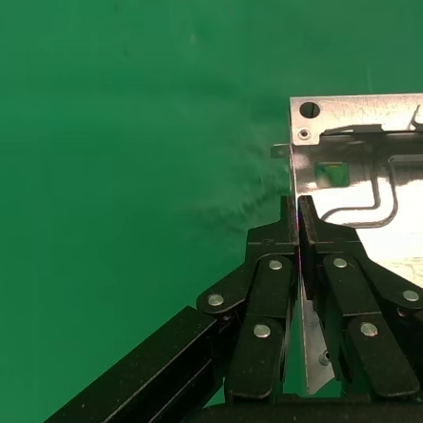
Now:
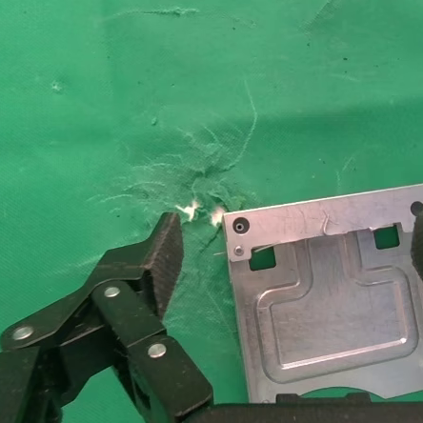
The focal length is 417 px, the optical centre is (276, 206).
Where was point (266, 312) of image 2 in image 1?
hidden
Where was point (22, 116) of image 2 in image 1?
[159, 61]
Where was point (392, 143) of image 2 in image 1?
out of view
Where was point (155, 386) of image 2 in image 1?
on the gripper
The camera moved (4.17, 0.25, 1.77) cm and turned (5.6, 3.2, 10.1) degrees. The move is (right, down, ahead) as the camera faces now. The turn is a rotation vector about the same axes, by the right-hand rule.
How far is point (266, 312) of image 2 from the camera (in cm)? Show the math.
Same point in image 1: hidden, so can't triangulate
Depth ≈ 21.2 cm
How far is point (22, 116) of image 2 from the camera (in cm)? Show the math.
Same point in image 1: (159, 61)
Lens distortion: small
With the camera's turn undone = (159, 61) rotated by (-5.6, -3.2, -10.1) degrees = (117, 127)
Shift in x = 117 - 22 = 95 px
Pixels from centre = 117 - 276 = -159 px
Depth = (focal length * move right - pixels from centre * move ahead) / shift = (417 * 4.17 - (-159) * 1.77) / 95 = (1738.89 - (-281.43)) / 95 = 2020.32 / 95 = 21.3 cm
